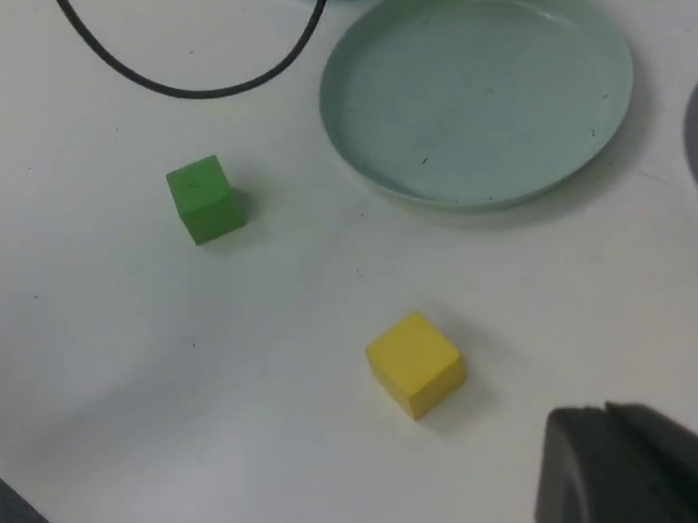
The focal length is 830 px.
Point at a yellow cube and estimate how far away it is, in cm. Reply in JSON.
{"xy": [418, 366], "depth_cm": 41.2}
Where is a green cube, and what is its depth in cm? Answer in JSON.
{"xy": [206, 198], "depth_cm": 49.7}
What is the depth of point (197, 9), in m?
0.639
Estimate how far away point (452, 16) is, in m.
0.563
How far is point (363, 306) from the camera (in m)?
0.473
